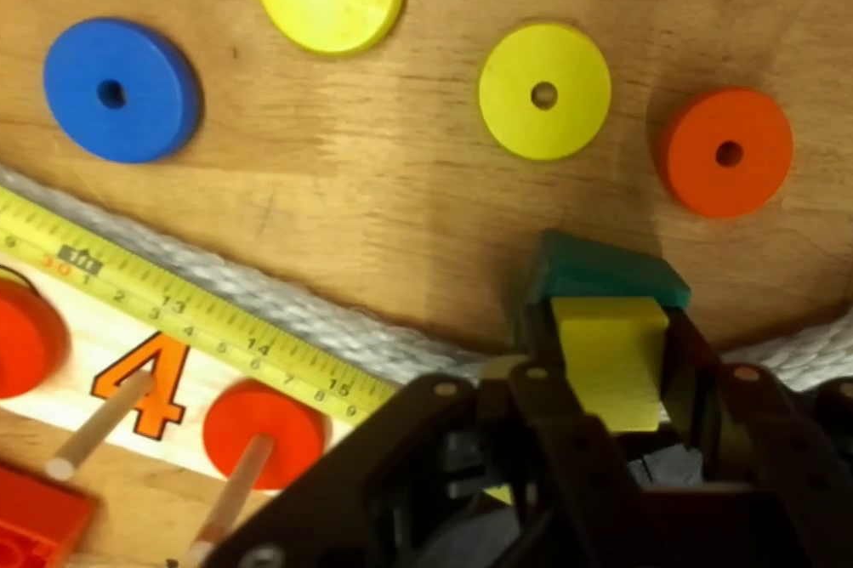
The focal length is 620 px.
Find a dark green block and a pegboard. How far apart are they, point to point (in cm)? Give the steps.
Dark green block: at (601, 269), depth ≈ 17.1 cm
Pegboard: at (87, 323), depth ≈ 18.8 cm
Gap across the image ≈ 15.3 cm
Depth gap = 18.8 - 17.1 = 1.7 cm
Distance = √(gap across the image² + depth gap²) = √(15.3² + 1.7²) = 15.4 cm
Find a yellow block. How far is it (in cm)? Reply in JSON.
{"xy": [614, 364], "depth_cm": 15.5}
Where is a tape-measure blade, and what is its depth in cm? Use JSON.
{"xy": [159, 295], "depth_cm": 17.3}
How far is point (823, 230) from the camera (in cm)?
19.2
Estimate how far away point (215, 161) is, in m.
0.183
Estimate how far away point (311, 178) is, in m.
0.185
